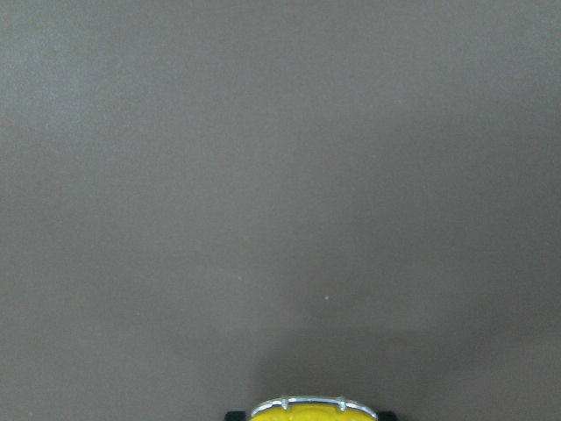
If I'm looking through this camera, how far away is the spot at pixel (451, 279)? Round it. It's 6 inches away.
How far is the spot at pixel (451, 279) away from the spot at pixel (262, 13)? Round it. Roughly 5 inches in a straight line.
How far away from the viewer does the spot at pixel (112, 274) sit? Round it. Looks like 7 inches.
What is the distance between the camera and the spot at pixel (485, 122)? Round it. Maybe 6 inches.
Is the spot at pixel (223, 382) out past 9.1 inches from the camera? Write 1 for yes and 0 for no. 0
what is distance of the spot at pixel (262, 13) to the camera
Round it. Estimated at 7 inches.
